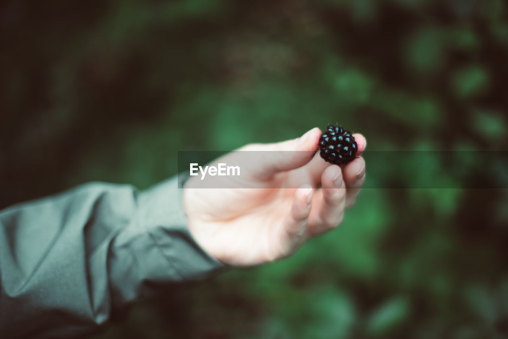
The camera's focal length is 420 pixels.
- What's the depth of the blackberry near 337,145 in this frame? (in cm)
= 28.6
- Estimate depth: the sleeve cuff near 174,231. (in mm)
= 326
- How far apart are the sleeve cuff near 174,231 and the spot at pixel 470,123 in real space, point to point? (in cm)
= 27.1
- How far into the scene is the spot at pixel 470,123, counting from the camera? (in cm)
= 37.2
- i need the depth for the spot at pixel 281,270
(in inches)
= 19.0
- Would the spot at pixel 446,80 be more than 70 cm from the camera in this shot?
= No.
